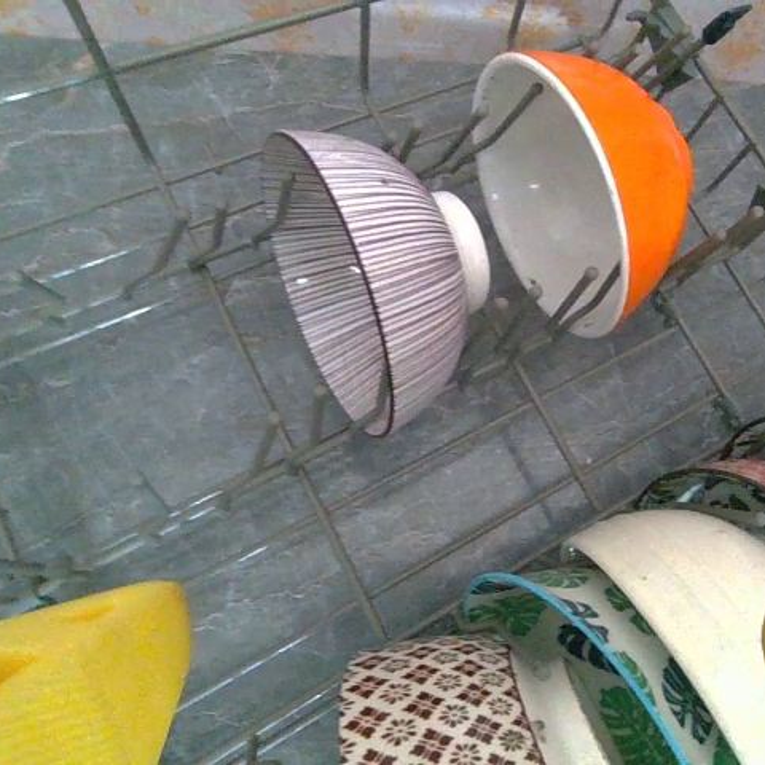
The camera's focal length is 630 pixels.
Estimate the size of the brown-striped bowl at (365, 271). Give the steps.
Real size ~ 9.2 cm
Opposite edges: (335, 135), (434, 399)
Size in pixels = sqrt((434 - 335)**2 + (399 - 135)**2) = 282 px
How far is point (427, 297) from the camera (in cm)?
19.3
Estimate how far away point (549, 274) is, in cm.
30.1
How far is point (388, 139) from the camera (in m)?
0.348
